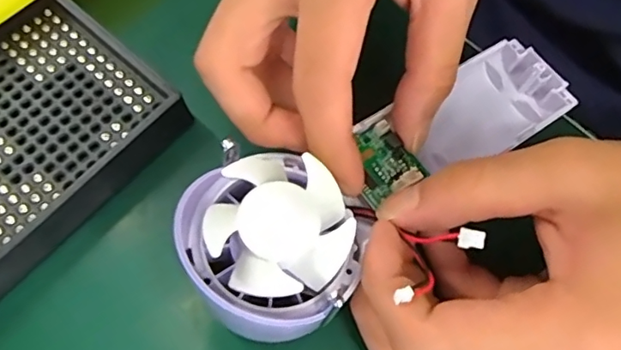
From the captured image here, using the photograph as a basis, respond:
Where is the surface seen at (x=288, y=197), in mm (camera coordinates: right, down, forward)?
(-7, 7, 170)

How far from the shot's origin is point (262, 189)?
0.170 m

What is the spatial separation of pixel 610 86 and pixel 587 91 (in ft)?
0.040

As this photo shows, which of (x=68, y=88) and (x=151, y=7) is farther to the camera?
(x=151, y=7)

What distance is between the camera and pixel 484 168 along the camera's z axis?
0.167m

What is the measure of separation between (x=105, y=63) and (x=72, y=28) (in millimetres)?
24

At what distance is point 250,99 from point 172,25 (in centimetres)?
10.2

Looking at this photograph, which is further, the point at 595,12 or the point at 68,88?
the point at 595,12

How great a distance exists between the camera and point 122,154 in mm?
202

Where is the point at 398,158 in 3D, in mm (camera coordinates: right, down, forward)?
(34, -7, 200)

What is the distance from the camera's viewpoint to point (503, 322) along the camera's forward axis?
5.51 inches

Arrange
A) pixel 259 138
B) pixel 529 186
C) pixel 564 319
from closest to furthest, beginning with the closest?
pixel 564 319 → pixel 529 186 → pixel 259 138

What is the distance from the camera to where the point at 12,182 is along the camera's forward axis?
0.666 feet

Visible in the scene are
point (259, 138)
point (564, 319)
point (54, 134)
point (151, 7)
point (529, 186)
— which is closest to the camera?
point (564, 319)

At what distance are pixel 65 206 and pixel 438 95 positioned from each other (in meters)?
0.146

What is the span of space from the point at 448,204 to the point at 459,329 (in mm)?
43

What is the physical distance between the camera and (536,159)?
16.1 centimetres

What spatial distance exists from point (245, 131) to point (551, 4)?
208 millimetres

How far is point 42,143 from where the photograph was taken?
0.210 m

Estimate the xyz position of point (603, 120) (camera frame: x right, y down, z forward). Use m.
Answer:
(0.165, -0.031, 0.290)

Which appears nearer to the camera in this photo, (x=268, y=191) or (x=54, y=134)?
(x=268, y=191)

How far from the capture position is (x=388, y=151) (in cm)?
20.1

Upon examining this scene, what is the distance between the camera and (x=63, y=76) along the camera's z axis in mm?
221
